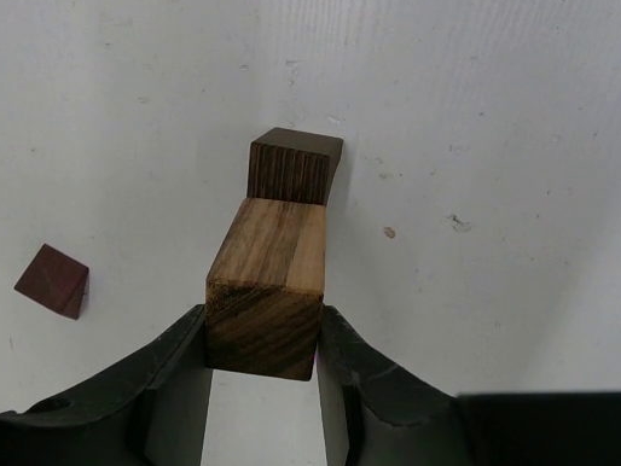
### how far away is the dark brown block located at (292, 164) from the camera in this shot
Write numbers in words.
seventeen centimetres

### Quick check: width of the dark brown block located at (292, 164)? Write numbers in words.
three centimetres

